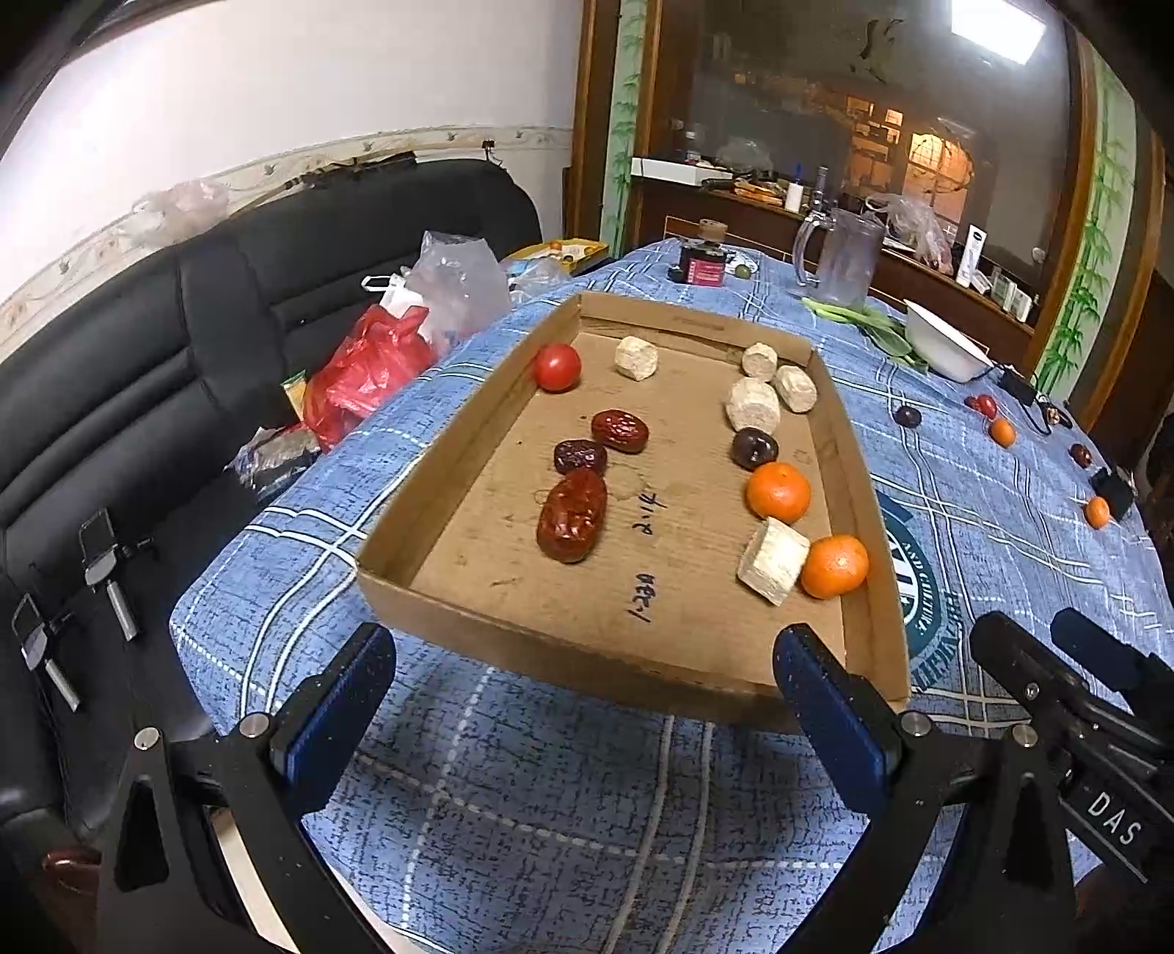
1. Is the pixel column number of the pale chunk seen at 772,561 lower than that of the image's centre column?
no
2. Which side of the image centre has room free of the pale chunk seen at 772,561, right or left?
left
3. In Hebrew reading order, which of the red date seen at 577,501 or the orange seen at 776,488 would be read first?
the orange
4. To set a cup at the far left of the pair in the image, next to which object should it go, the red date seen at 577,501 or the orange seen at 776,488?
the red date
